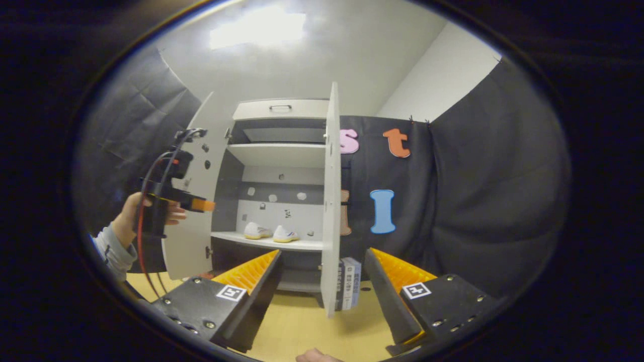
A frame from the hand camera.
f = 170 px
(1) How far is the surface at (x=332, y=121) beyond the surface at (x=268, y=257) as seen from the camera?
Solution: 0.317 metres
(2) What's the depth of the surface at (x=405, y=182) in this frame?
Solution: 1.020 metres
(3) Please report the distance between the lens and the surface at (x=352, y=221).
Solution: 0.968 metres
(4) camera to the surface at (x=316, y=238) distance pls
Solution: 0.822 metres
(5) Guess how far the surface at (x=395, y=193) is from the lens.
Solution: 1.005 metres
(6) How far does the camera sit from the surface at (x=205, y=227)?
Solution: 0.488 metres
